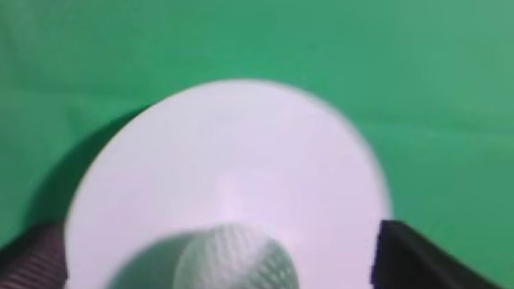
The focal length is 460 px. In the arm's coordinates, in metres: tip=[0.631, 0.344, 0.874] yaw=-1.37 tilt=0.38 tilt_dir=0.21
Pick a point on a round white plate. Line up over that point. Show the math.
Round white plate: at (235, 150)
Where the gripper would land: (221, 218)
Error right in the picture ≈ 0.004 m
Error up in the picture ≈ 0.026 m
Picture right, in the arm's axes = (cos(yaw), sin(yaw)) = (cos(-1.37), sin(-1.37)) = (0.199, -0.980)
Picture up, in the arm's axes = (-sin(yaw), cos(yaw)) = (0.980, 0.199)
Move = error right * picture right + error up * picture up = 0.004 * (0.199, -0.980) + 0.026 * (0.980, 0.199) = (0.026, 0.001) m
New position = tip + move = (0.631, 0.344) + (0.026, 0.001) = (0.657, 0.345) m
Length of the move = sqrt(0.026^2 + 0.001^2) = 0.026 m
Lined up before moving (within 0.02 m)? 0.026 >= 0.02, so no
